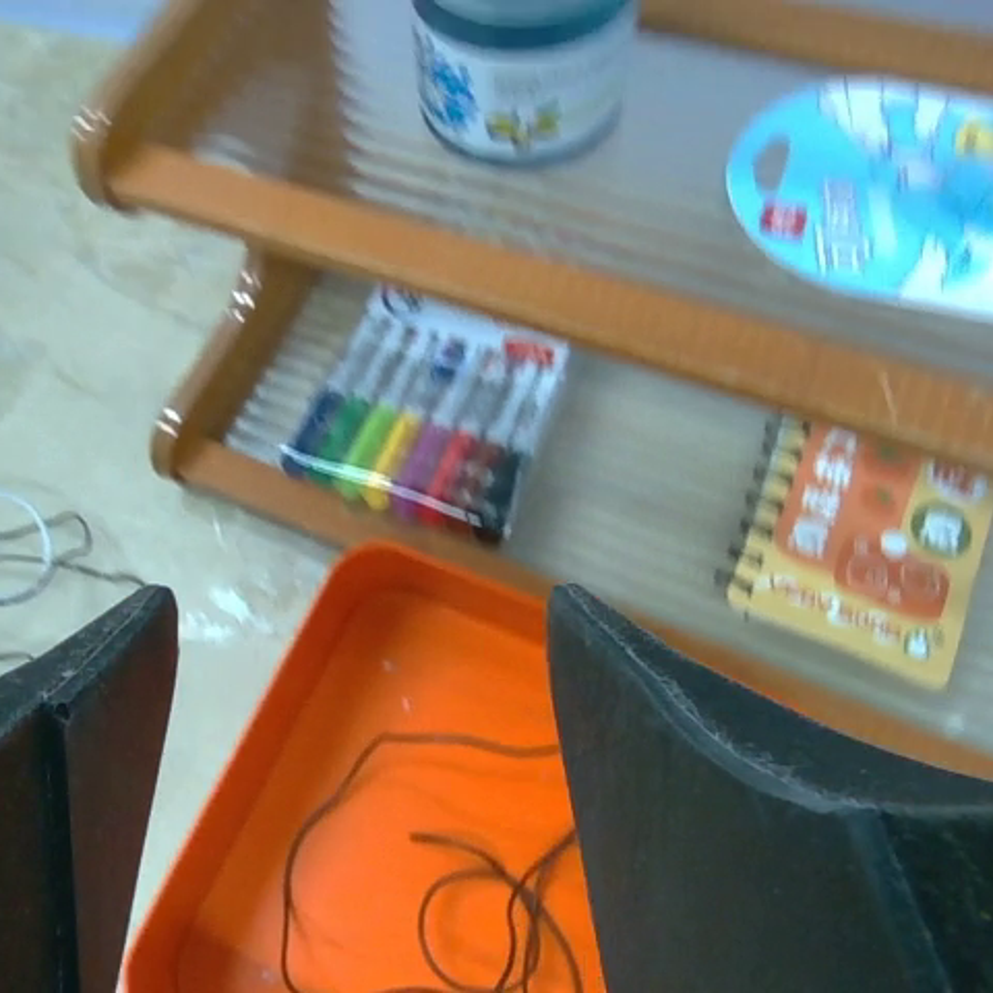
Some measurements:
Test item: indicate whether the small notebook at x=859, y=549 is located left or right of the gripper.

Right

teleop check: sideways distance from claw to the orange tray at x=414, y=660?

2.1 cm right

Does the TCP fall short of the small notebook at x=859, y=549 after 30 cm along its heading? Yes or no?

No

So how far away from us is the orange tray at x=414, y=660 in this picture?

37.3 cm

